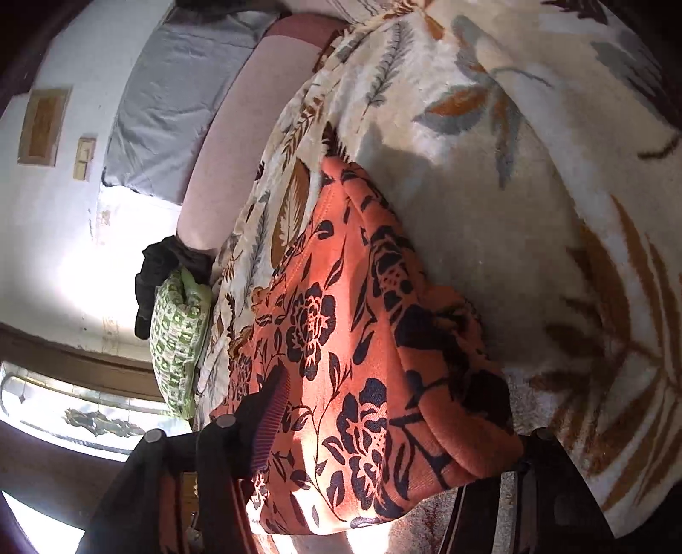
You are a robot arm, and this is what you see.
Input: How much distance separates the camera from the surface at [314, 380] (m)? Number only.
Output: 0.179
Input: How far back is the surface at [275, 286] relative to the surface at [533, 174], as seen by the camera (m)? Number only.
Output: 0.193
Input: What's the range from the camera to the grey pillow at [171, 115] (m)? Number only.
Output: 0.467
